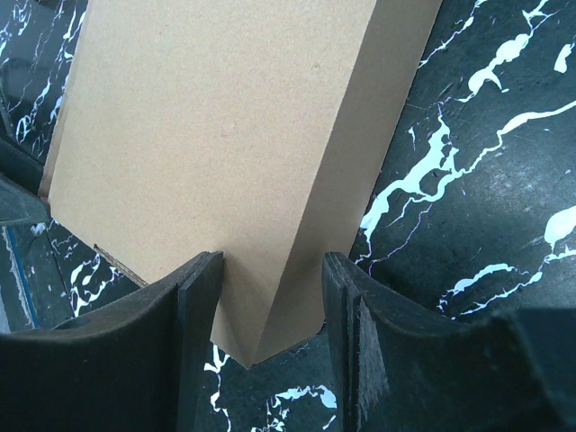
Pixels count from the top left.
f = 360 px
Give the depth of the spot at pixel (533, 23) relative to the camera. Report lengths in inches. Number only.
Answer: 5.7
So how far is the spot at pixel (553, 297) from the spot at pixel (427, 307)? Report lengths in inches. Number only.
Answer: 1.9
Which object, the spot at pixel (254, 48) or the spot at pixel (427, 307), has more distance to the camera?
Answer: spot at pixel (427, 307)
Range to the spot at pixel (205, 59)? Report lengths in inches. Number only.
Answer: 6.1
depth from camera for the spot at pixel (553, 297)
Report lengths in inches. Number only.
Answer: 5.5
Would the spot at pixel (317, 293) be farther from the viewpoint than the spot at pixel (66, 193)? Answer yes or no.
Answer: No
